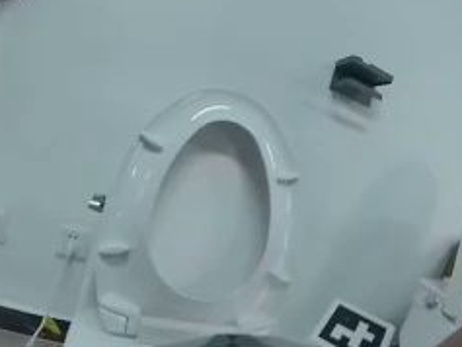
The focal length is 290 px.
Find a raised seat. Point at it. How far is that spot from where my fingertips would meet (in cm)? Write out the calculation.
Where the fingertips would meet: at (256, 327), depth: about 11.0 cm
Raised seat: at (215, 112), depth: about 51.1 cm
Forward = object depth - fingertip depth = 51.1 - 11.0 = 40.1 cm
Right of the fingertips: about -4.4 cm
Down from the fingertips: about -19.6 cm
Total distance = sqrt(forward^2 + right^2 + down^2) = sqrt(40.1^2 + (-4.4)^2 + (-19.6)^2) = 44.9 cm
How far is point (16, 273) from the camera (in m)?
0.756
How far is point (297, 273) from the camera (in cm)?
98.8
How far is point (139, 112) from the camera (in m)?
0.770
